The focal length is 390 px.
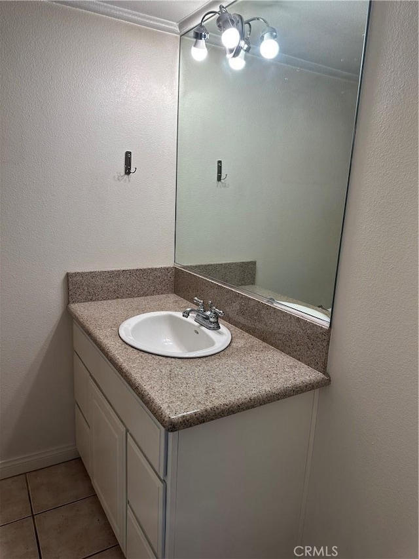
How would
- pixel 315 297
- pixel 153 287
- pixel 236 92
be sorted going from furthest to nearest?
pixel 153 287, pixel 236 92, pixel 315 297

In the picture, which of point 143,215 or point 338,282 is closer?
point 338,282

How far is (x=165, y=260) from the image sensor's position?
212 cm

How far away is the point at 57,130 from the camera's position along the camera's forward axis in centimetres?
173

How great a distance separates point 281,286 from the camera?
4.95 feet

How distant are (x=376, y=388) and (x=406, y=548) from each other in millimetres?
423

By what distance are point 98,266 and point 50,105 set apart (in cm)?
75

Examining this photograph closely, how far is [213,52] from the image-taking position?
1.79m

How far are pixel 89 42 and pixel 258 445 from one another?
180 centimetres

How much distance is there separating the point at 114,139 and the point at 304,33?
37.3 inches

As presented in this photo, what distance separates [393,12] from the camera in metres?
1.00

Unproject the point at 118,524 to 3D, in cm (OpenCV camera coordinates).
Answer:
(-34, 91, 144)

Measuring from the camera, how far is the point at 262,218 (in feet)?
5.40

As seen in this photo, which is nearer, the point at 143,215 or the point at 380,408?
the point at 380,408

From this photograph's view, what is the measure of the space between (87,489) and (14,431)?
0.46 metres

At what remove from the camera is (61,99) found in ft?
5.63

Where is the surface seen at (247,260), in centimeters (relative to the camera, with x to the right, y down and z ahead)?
(17, -8, 171)

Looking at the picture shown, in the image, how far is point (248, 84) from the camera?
166 centimetres

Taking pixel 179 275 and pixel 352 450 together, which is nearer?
pixel 352 450

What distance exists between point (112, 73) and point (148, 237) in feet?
2.58

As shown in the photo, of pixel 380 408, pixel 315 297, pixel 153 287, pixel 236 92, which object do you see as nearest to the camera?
pixel 380 408

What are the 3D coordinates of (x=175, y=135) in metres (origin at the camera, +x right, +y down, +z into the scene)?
(-0.18, -0.75, 2.02)

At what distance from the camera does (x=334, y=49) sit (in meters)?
1.23
